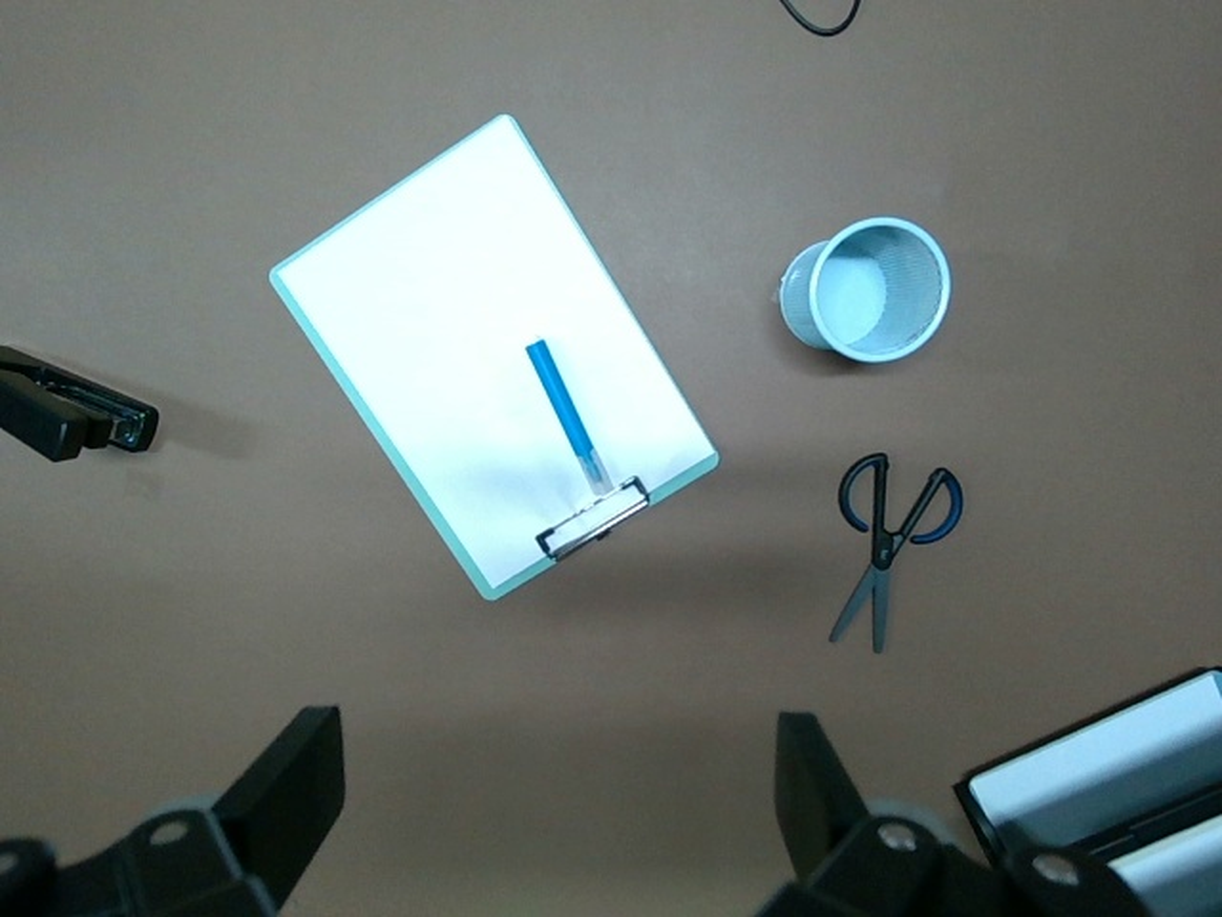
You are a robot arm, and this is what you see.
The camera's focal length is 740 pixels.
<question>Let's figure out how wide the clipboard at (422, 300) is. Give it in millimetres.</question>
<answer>222 millimetres</answer>
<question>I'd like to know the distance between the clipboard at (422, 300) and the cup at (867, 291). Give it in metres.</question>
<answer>0.337 metres</answer>
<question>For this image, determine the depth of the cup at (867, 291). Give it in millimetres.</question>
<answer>553 millimetres</answer>
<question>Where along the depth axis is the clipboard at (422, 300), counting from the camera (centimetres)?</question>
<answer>56.5 centimetres</answer>
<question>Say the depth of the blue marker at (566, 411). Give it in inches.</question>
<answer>22.0 inches</answer>
